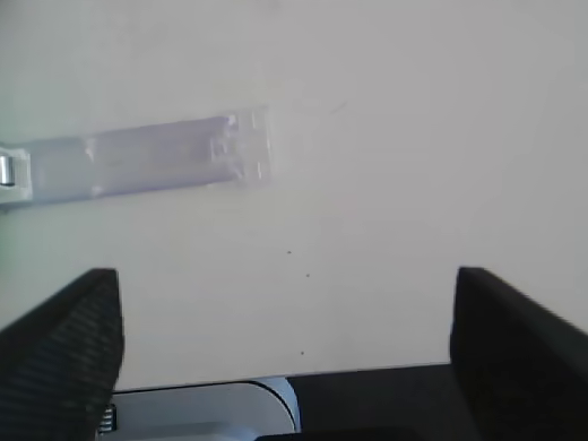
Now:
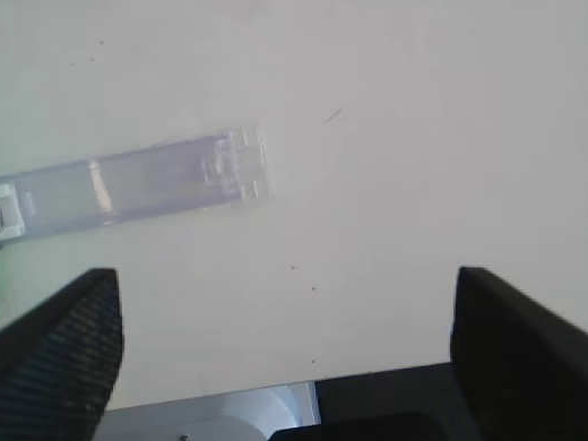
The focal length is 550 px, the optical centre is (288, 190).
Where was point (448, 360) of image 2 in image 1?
[446, 361]
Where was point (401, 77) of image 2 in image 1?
[404, 75]
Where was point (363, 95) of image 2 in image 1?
[367, 89]
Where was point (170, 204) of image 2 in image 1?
[175, 180]
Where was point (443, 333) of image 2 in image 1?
[439, 331]
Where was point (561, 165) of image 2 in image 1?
[558, 167]
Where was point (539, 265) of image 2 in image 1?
[538, 266]
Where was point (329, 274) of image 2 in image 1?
[325, 261]
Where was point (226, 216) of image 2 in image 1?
[228, 196]
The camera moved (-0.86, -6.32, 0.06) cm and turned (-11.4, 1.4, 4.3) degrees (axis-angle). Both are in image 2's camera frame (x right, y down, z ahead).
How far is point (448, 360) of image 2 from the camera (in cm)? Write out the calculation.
Match in image 1: (446, 361)
Lens distortion: small
With the camera's turn undone = (446, 361) rotated by (11.4, -1.4, -4.3) degrees = (434, 235)
Parallax in y = 235 - 360 = -125 px
Pixels from centre = 235 - 190 = 45 px
Depth = (focal length * move down - pixels from centre * move ahead) / parallax = (550 * (-6.32) - 45 * 0.06) / (-125) = (-3476 - 2.7) / (-125) = -3478.7 / (-125) = 27.8 cm
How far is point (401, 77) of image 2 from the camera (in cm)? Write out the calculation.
Match in image 1: (404, 75)
Lens distortion: small
With the camera's turn undone = (404, 75) rotated by (11.4, -1.4, -4.3) degrees = (383, -54)
Parallax in y = -54 - 77 = -131 px
Pixels from centre = -54 - 190 = -244 px
Depth = (focal length * move down - pixels from centre * move ahead) / parallax = (550 * (-6.32) - (-244) * 0.06) / (-131) = (-3476 - (-14.64)) / (-131) = -3461.36 / (-131) = 26.4 cm
